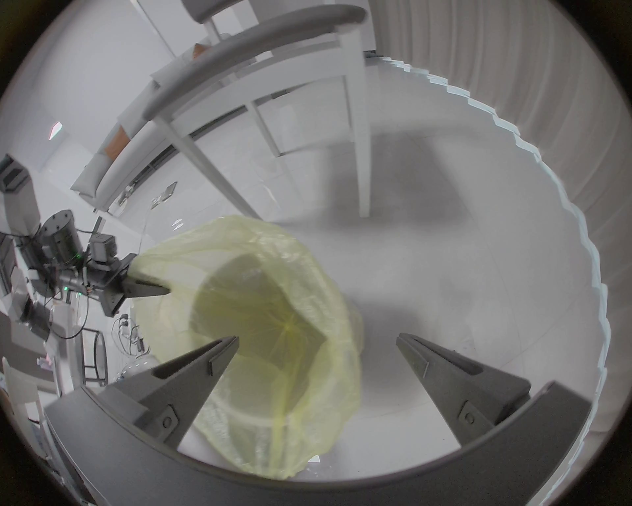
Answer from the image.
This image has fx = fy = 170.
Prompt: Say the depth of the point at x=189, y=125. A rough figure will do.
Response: Approx. 211 mm.

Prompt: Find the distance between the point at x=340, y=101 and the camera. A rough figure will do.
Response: Approx. 781 mm.

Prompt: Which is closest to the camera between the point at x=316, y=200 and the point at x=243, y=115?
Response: The point at x=316, y=200.

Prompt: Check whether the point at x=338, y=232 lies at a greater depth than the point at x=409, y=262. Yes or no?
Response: Yes.

